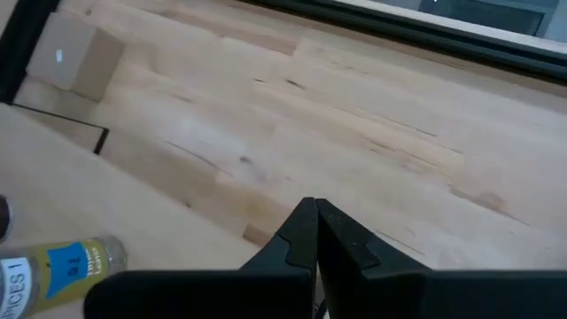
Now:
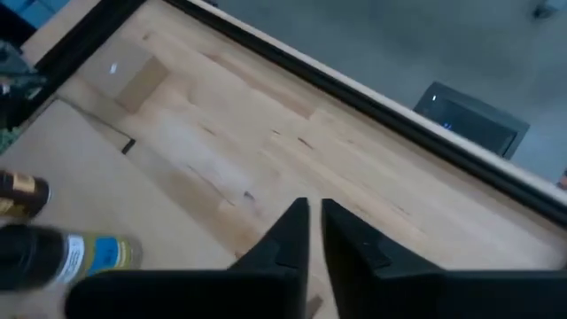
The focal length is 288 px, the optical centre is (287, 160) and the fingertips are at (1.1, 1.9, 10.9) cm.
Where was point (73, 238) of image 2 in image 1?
[9, 261]
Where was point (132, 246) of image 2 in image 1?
[110, 249]
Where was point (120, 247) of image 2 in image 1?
[91, 254]
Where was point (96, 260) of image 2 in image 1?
[54, 278]
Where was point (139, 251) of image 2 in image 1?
[121, 252]
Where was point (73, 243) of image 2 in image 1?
[12, 266]
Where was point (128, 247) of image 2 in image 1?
[102, 252]
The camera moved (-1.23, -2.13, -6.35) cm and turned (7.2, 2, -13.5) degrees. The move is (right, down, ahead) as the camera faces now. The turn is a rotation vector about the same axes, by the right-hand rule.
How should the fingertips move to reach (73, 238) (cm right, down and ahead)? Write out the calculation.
Same point in image 1: (9, 261)
Lens distortion: small
With the camera's turn undone = (9, 261) rotated by (-7.2, -2, 13.5) degrees = (-45, 232)
Parallax in x = -45 − 73 = -118 px
Pixels from centre = -45 − 287 = -332 px
Depth = (focal length × move right − pixels from centre × move ahead) ÷ parallax = (288 × (-1.23) − (-332) × (-6.35)) ÷ (-118) = (-354.24 − 2108.2) ÷ (-118) = -2462.44 ÷ (-118) = 20.9 cm
Right of the camera ≈ -15.9 cm
Down from the camera ≈ 5.7 cm
Offset = (right, down, depth) − fingertips = (-15.9, 5.7, 20.9) − (1.1, 1.9, 10.9) = (-17.0, 3.8, 10.0) cm
Between the fingers? no
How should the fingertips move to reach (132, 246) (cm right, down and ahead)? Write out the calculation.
Same point in image 1: (110, 249)
Lens distortion: small
With the camera's turn undone = (110, 249) rotated by (-7.2, -2, 13.5) degrees = (67, 244)
Parallax in x = 67 − 132 = -65 px
Pixels from centre = 67 − 287 = -220 px
Depth = (focal length × move right − pixels from centre × move ahead) ÷ parallax = (288 × (-1.23) − (-220) × (-6.35)) ÷ (-65) = (-354.24 − 1397) ÷ (-65) = -1751.24 ÷ (-65) = 26.9 cm
Right of the camera ≈ -14.7 cm
Down from the camera ≈ 8.1 cm
Offset = (right, down, depth) − fingertips = (-14.7, 8.1, 26.9) − (1.1, 1.9, 10.9) = (-15.8, 6.2, 16.0) cm
Between the fingers? no
